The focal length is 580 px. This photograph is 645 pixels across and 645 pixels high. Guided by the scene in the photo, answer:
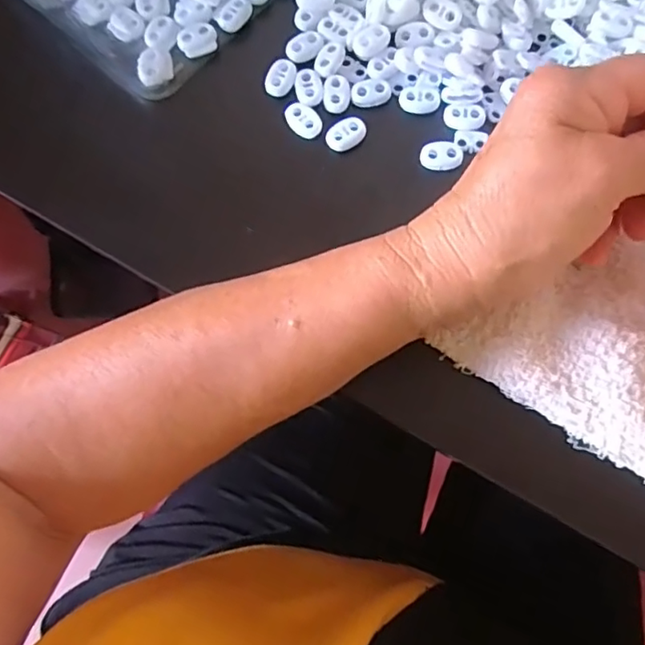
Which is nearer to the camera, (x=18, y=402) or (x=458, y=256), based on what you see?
(x=458, y=256)

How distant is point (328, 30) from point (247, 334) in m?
0.199

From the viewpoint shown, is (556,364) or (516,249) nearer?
(516,249)

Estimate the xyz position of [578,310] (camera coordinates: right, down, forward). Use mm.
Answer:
(120, -6, 267)

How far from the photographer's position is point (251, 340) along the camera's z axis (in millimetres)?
234

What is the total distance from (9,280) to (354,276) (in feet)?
3.506

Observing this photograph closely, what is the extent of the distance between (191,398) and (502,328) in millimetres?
142

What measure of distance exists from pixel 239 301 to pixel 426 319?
76 mm

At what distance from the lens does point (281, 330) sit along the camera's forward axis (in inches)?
9.12

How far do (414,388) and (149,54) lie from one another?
0.235 metres

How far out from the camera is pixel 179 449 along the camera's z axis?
25.3cm

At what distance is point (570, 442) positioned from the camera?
0.270 m

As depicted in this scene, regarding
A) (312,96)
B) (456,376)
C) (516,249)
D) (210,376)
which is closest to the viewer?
(516,249)

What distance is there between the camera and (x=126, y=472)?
0.254 metres

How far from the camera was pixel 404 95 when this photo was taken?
313mm

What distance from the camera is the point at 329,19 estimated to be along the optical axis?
32.4cm

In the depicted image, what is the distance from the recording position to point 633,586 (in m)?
0.473

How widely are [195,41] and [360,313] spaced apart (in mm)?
208

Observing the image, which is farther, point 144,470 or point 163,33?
point 163,33

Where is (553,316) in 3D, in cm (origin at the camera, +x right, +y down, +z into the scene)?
(10.8, -0.3, 26.7)

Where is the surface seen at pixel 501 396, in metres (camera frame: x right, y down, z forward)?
(0.086, 0.035, 0.277)

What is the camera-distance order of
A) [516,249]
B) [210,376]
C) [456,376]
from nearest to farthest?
[516,249], [210,376], [456,376]

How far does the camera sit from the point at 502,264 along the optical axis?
20.8cm
